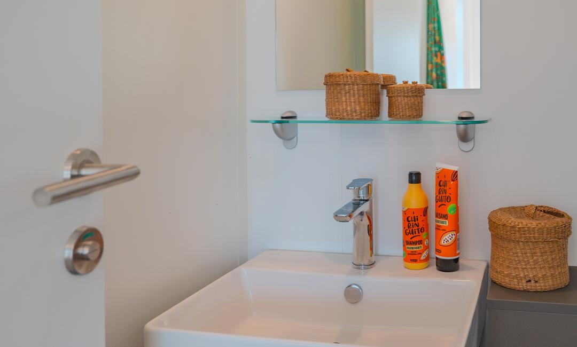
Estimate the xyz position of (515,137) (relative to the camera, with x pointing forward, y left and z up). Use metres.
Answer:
(1.29, -0.52, 0.08)

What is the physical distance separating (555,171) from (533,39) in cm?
30

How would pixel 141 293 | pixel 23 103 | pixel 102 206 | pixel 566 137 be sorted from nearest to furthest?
1. pixel 23 103
2. pixel 102 206
3. pixel 141 293
4. pixel 566 137

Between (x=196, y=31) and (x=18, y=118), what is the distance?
31.0 inches

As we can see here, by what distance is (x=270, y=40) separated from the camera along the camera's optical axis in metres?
1.45

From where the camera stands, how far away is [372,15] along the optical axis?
1352 mm

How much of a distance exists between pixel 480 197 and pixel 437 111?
22cm

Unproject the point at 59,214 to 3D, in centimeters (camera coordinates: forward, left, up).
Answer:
(55, 22, -4)

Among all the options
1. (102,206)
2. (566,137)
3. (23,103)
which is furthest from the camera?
(566,137)

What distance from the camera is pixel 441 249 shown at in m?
1.24

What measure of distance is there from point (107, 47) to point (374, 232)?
0.78 meters

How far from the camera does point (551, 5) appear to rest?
4.10 feet

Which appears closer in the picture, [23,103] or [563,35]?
[23,103]

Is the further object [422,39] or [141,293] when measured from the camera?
[422,39]

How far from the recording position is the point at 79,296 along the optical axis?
0.58 meters

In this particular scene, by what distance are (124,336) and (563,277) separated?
0.84 m

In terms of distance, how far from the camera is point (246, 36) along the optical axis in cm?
147

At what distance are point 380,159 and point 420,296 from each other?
354 millimetres

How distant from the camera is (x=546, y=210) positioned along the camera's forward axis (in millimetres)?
1189

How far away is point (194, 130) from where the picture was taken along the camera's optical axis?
125 centimetres

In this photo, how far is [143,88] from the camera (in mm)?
1055

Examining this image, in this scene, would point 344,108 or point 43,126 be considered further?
point 344,108

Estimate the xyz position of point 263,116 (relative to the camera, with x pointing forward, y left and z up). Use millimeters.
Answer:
(1470, 64, 147)
